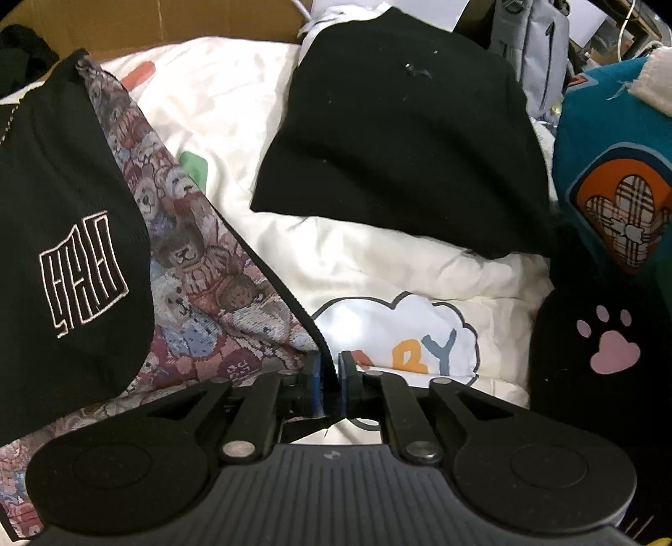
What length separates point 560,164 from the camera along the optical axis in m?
0.26

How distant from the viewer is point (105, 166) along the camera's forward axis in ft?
0.69

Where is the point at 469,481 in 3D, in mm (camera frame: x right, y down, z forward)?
(24, 35, 45)

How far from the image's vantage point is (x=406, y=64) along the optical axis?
228mm

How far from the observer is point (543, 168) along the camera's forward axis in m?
0.24

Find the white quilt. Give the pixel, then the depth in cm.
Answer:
[378,260], 23.0 cm

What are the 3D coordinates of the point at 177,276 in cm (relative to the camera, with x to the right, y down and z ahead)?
(-10.0, -0.7, 18.7)

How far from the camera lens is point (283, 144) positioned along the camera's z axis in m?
0.24

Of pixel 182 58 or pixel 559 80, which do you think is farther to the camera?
pixel 559 80

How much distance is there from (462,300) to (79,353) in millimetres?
297

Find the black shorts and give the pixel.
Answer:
(63, 190)

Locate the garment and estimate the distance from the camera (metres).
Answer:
[197,268], 0.192 metres

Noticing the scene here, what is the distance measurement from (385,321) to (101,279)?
20.2cm

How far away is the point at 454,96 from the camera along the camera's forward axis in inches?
8.64

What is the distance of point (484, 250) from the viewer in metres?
0.24

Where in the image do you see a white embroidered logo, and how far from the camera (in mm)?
[82,273], 177 mm

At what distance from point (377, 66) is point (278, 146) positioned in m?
0.12

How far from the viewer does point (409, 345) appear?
0.707 ft

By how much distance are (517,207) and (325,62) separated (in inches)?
8.59

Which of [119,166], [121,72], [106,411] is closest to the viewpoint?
[106,411]

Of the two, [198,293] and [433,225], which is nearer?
[198,293]
